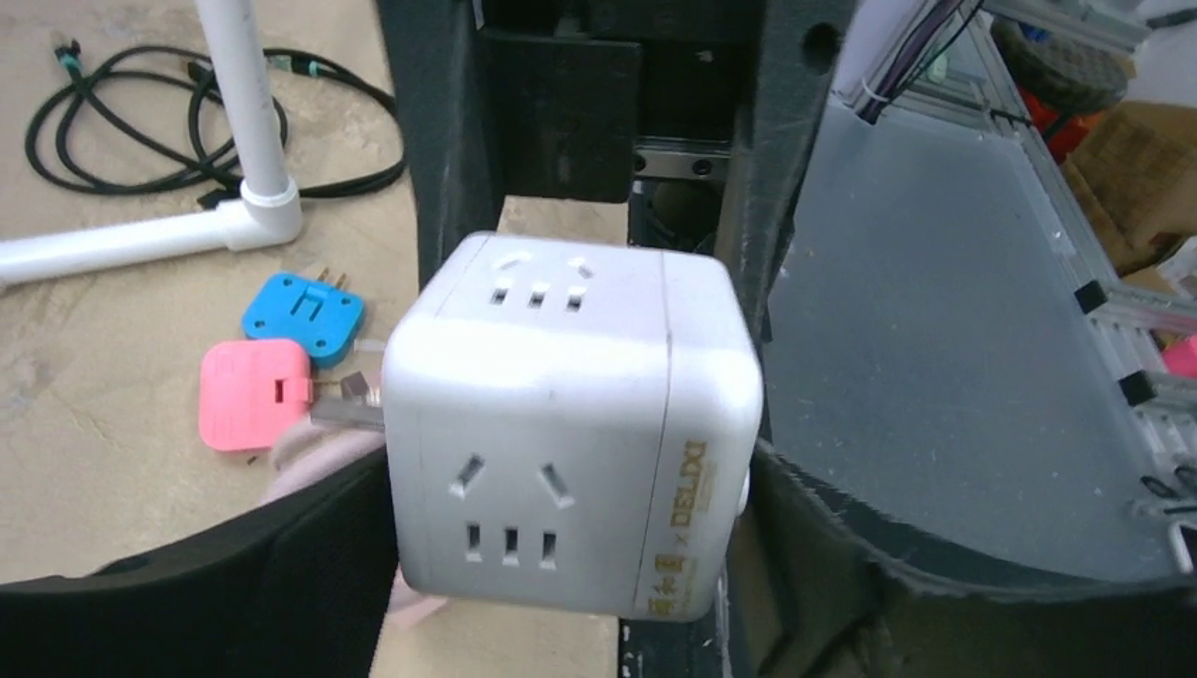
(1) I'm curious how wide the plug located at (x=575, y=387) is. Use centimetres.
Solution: 5.5 cm
